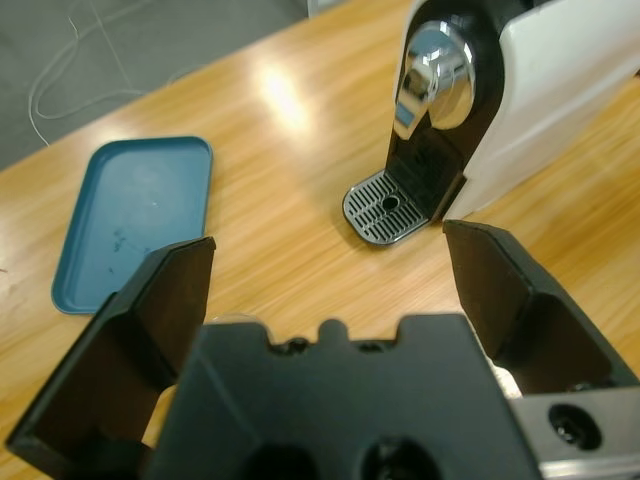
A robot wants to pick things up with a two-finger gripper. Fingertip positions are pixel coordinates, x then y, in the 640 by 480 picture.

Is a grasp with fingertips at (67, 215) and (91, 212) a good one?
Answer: Yes

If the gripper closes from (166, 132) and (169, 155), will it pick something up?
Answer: No

